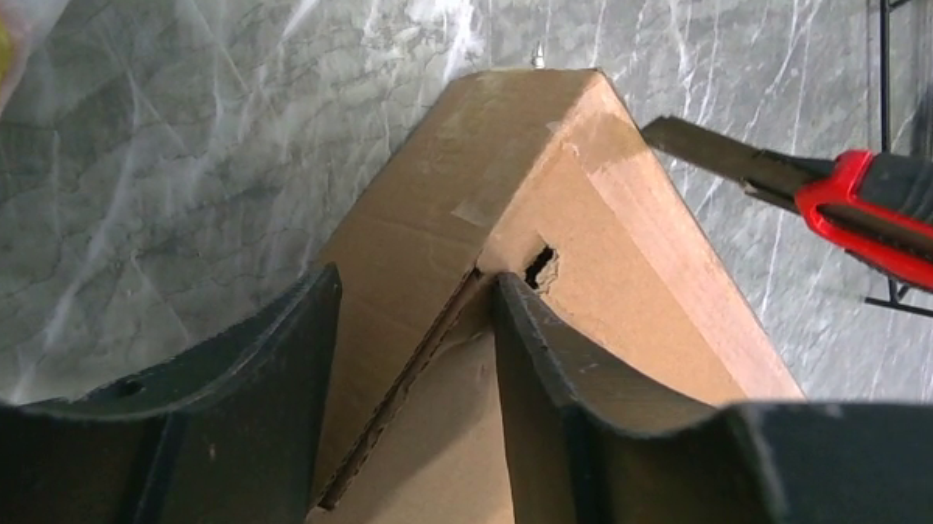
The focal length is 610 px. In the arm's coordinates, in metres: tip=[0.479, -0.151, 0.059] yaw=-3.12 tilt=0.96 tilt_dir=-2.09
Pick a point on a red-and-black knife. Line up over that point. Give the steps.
Red-and-black knife: pixel (868, 193)
Spot straight below the gripper: (413, 281)
Error right in the image ≈ 0.070 m
Error up in the image ≈ 0.024 m
Image right, in the arm's axes = (cos(yaw), sin(yaw)) = (cos(-3.12), sin(-3.12)) = (-1.000, -0.022)
Image up, in the arm's axes = (-sin(yaw), cos(yaw)) = (0.022, -1.000)
Move = error right · image right + error up · image up = 0.070 · (-1.000, -0.022) + 0.024 · (0.022, -1.000) = (-0.069, -0.026) m
Target = tip + move = (0.479, -0.151) + (-0.069, -0.026) = (0.410, -0.177) m
Length of the move = √((-0.069)² + (-0.026)²) = 0.074 m
Lined up before moving (within 0.02 m)? 0.074 ≥ 0.02, so no
